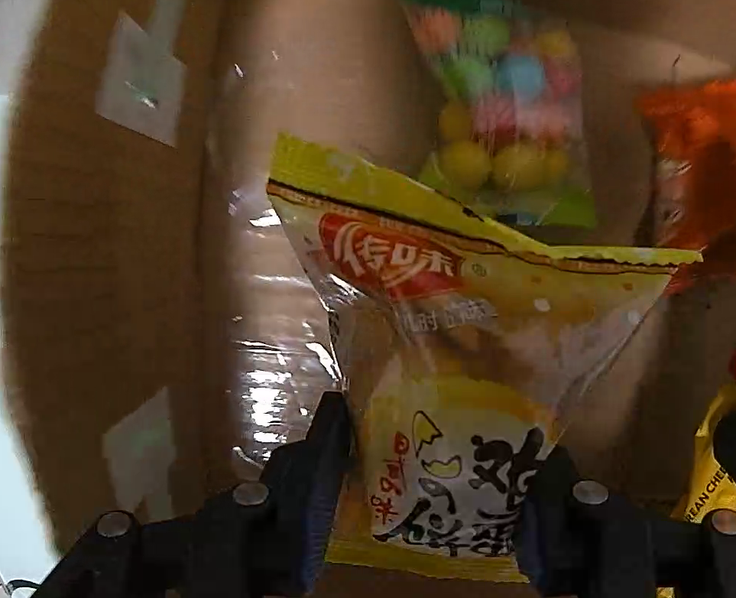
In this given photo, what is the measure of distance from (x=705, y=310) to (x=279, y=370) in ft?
0.64

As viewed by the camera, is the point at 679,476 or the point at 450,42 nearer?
the point at 450,42

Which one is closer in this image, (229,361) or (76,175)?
(76,175)

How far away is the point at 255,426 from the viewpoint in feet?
0.62

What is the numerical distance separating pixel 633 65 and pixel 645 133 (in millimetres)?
31

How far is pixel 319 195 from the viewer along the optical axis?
0.09m

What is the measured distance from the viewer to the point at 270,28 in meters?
0.16

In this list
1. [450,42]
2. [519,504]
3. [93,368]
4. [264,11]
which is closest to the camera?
[519,504]

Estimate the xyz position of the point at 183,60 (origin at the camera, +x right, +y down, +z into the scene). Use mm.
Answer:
(-66, -80, 138)

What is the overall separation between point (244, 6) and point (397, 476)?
6.95 inches

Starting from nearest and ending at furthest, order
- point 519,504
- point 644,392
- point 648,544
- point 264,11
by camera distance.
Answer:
point 648,544 < point 519,504 < point 264,11 < point 644,392

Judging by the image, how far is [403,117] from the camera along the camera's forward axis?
6.60 inches

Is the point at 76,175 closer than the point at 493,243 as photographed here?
No

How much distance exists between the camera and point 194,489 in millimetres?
181

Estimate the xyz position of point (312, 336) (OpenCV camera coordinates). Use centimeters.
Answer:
(-2.2, 1.5, 18.2)

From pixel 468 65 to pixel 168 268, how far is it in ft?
0.41

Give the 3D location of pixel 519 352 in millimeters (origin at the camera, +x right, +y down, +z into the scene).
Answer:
(27, 10, 80)

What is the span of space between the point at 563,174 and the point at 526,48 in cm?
4.7

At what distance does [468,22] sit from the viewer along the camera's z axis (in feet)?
0.45

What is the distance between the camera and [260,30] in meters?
0.16

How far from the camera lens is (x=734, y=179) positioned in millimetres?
131

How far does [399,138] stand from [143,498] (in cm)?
15.9

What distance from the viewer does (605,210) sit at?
172 mm
